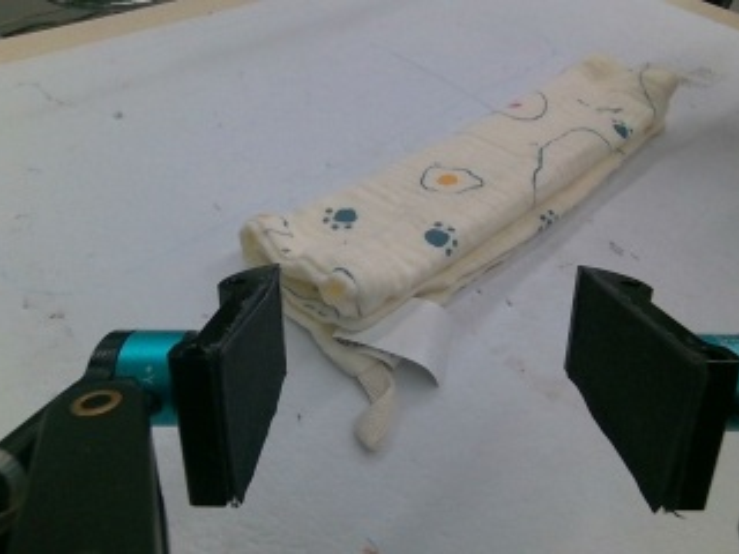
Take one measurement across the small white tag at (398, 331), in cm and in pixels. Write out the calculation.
Real size ≈ 2.8 cm
Endpoints: (387, 360), (412, 298)
Size in pixels = √((412 - 387)² + (360 - 298)²) = 67 px
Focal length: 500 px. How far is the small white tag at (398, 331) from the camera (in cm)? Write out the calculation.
Distance = focal length × real size / size in pixels = 500 × 2.8 / 67 = 20.9 cm
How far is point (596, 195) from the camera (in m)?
0.283
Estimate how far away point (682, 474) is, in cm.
7.0
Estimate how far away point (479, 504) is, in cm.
16.6
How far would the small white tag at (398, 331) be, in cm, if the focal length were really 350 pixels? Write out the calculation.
Distance = focal length × real size / size in pixels = 350 × 2.8 / 67 = 14.6 cm
